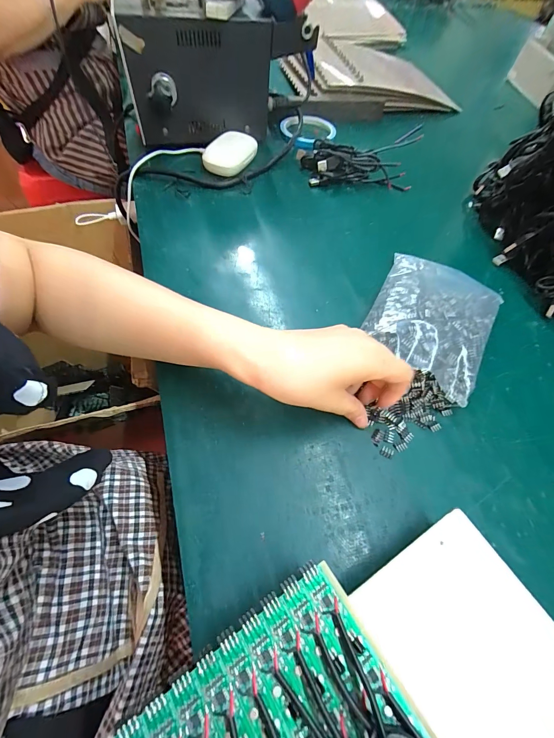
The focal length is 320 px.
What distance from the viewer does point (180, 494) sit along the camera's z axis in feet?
0.771

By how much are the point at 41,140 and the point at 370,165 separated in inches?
29.82

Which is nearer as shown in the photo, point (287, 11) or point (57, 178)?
point (287, 11)

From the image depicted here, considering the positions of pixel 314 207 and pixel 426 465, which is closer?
pixel 426 465

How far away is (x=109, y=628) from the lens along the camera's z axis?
264mm

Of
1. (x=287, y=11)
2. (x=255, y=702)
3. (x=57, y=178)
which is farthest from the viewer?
(x=57, y=178)

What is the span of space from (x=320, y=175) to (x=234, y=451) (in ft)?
1.354

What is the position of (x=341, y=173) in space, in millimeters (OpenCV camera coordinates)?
(94, -282, 461)

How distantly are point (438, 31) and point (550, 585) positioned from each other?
175.7 cm

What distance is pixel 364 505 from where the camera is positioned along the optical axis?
241 millimetres

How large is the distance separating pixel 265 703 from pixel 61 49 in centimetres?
102.3

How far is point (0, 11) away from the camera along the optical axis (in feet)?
1.705

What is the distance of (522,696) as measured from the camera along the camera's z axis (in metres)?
0.167

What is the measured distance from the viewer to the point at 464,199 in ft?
1.558

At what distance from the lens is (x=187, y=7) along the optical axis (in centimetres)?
36.6

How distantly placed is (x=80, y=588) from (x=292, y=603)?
190 millimetres

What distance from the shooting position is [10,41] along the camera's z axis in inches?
21.31

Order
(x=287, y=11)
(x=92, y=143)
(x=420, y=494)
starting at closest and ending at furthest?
(x=420, y=494) → (x=287, y=11) → (x=92, y=143)

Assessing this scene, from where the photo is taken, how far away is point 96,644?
0.815ft

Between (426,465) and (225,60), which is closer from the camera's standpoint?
(426,465)

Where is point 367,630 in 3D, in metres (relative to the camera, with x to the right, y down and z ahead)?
(0.050, 0.143, 0.174)

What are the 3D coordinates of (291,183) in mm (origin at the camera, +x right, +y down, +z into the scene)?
(21, -268, 460)

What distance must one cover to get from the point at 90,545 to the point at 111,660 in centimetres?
9.0
